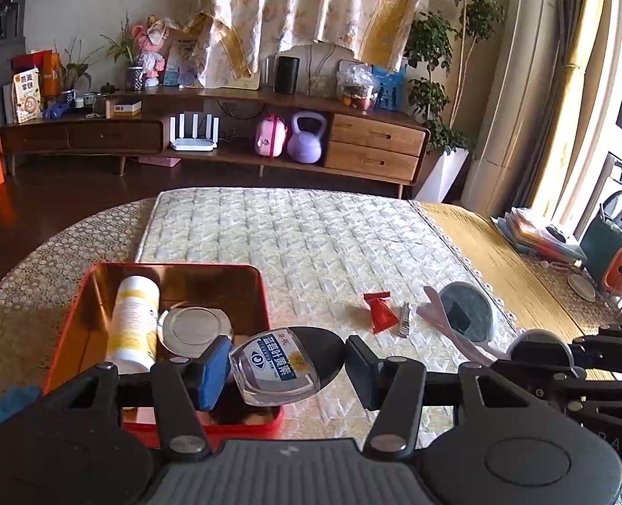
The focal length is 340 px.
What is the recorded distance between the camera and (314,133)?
5.511ft

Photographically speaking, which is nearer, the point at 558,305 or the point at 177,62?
the point at 558,305

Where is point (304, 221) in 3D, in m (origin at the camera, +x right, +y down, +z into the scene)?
(-0.011, -0.051, 0.572)

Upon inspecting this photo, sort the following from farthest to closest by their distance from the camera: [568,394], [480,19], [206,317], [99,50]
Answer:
[99,50]
[480,19]
[206,317]
[568,394]

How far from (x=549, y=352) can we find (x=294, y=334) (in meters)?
0.147

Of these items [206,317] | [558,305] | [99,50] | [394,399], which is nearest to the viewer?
[394,399]

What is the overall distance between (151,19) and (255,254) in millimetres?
1754

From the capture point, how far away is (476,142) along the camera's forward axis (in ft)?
5.917

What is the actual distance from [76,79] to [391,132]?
1.874m

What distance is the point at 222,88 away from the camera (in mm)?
1653

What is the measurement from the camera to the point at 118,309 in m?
0.281

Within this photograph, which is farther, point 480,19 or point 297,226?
point 480,19

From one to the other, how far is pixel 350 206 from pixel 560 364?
529mm

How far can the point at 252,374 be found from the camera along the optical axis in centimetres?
13.3

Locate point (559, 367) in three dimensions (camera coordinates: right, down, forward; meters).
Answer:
(0.128, 0.057, 0.134)

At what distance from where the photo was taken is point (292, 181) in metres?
1.824

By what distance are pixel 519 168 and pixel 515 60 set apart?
0.617 meters

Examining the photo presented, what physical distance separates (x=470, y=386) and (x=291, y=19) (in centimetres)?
183.5

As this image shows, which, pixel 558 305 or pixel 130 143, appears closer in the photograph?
pixel 558 305

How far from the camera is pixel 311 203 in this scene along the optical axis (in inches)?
24.76

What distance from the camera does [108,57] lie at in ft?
4.929

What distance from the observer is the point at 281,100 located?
1600mm

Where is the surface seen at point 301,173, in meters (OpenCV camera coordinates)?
(-0.048, -0.435, 1.856)
